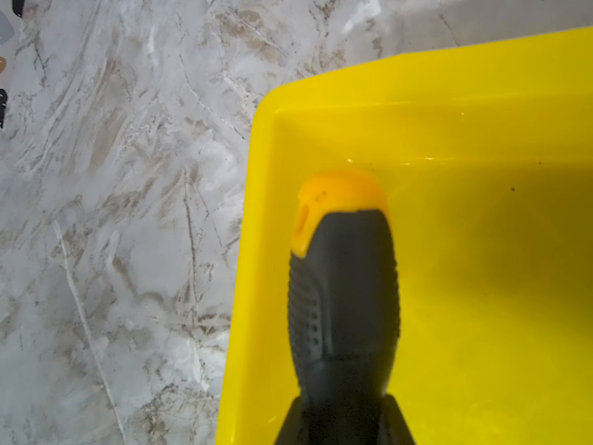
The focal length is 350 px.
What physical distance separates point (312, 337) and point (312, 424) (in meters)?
0.017

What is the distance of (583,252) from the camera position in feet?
0.410

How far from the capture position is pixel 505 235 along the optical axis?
0.141m

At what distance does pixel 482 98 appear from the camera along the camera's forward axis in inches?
3.54

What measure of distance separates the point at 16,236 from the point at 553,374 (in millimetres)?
482

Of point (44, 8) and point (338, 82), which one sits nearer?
point (338, 82)

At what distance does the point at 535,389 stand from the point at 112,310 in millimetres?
296

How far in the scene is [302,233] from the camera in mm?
78

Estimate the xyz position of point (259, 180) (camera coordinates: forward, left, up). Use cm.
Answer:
(13.1, 1.3, 1.5)

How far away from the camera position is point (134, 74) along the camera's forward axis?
319 mm

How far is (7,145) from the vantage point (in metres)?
0.446

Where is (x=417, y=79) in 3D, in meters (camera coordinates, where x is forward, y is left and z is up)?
(0.100, -0.036, 0.040)

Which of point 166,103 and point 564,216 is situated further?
point 166,103

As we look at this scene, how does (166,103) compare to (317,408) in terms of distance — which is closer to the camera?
(317,408)

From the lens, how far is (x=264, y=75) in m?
0.235

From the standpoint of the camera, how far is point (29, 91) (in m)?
0.429

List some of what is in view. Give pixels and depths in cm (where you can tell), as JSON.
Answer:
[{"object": "bin", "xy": [559, 72], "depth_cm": 7.9}, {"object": "screwdriver", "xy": [344, 294]}]

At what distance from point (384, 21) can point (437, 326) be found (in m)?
0.155
